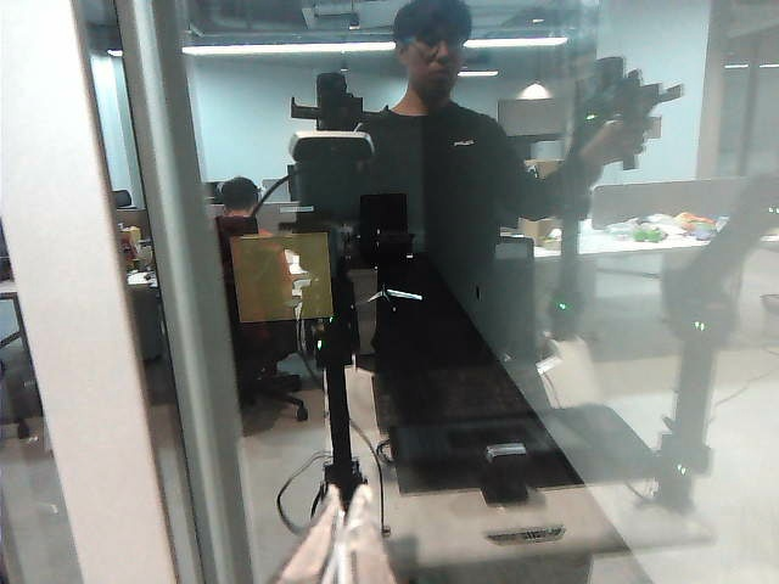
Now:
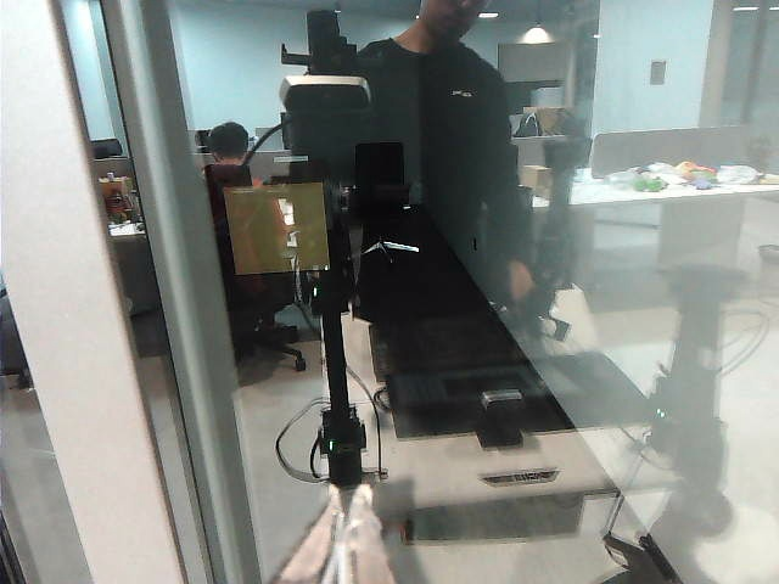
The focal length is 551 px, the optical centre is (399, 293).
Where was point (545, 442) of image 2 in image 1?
[552, 498]
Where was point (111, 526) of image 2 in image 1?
[113, 578]
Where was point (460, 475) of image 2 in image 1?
[464, 532]
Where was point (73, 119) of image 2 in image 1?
[98, 171]
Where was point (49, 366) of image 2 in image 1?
[60, 412]
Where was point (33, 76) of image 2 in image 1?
[61, 130]
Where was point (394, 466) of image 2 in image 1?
[397, 523]
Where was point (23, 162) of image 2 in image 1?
[47, 211]
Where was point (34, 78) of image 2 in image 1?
[62, 132]
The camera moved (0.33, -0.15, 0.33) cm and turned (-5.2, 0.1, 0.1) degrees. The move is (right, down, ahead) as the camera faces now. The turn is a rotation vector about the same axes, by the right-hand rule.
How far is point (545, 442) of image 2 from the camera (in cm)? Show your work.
Match in image 1: (552, 498)
Lens distortion: small
Corrected for the turn = (552, 498) rotated by (5.2, -0.1, -0.1) degrees = (547, 442)
Shift in x = 547 − 545 = 2 px, too small to triangulate
Depth ≈ 110.7 cm
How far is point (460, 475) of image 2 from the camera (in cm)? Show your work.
Match in image 1: (464, 532)
Lens distortion: small
Corrected for the turn = (464, 532) rotated by (5.2, -0.1, -0.1) degrees = (461, 475)
Shift in x = 461 − 460 = 1 px, too small to triangulate
Depth ≈ 103.1 cm
